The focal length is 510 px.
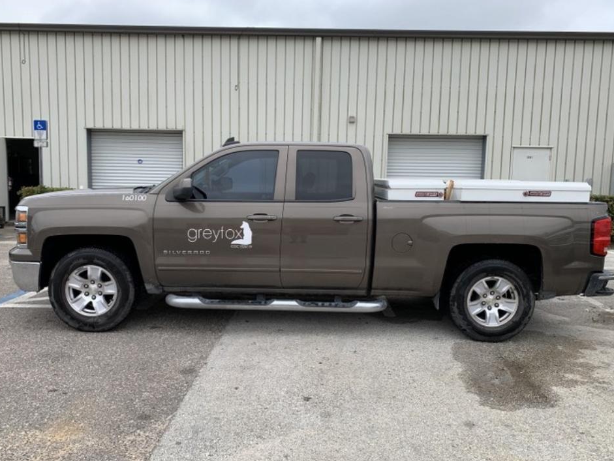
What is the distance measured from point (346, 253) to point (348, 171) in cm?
81

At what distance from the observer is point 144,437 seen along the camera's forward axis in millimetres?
3131

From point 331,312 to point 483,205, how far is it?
2147 mm

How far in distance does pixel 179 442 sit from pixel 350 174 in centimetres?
293

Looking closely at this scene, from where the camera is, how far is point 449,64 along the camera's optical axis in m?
14.7

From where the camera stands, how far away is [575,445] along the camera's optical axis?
3.15 metres

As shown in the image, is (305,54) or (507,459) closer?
(507,459)

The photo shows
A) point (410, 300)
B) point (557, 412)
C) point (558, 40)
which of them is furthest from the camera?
point (558, 40)

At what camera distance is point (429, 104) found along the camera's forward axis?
1481 cm

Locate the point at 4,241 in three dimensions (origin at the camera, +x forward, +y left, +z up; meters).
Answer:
(11.73, 6.99, -0.25)

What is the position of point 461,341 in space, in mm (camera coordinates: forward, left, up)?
(5075, -1545, -1105)

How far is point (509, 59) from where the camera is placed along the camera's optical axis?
48.2 ft

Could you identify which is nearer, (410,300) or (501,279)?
(501,279)

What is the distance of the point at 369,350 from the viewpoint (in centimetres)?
477

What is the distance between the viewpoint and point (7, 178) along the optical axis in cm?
1539

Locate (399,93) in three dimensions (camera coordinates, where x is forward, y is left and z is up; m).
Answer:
(14.79, -2.67, 3.98)

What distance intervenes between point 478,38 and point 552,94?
270cm

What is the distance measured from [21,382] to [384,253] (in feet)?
10.6

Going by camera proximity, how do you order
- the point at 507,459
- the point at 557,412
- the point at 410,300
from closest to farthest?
1. the point at 507,459
2. the point at 557,412
3. the point at 410,300

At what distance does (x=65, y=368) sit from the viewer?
415 cm

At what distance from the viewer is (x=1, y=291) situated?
268 inches

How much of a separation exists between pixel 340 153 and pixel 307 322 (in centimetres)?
188

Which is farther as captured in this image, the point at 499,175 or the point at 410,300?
the point at 499,175
